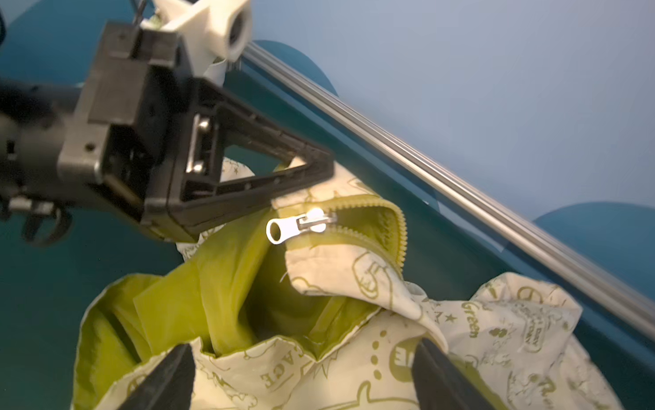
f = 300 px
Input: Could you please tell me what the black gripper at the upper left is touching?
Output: Patterned fabric near a zipper
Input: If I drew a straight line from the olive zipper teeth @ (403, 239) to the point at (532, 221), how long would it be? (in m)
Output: 0.451 metres.
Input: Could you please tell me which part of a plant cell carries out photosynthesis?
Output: The chloroplast
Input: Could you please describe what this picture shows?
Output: A black robotic gripper reaches over a cream patterned cloth item with an olive-green lining and an open zipper with a white pull, near a metal rail and a light blue surface.
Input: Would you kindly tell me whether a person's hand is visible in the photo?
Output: No, none is visible.
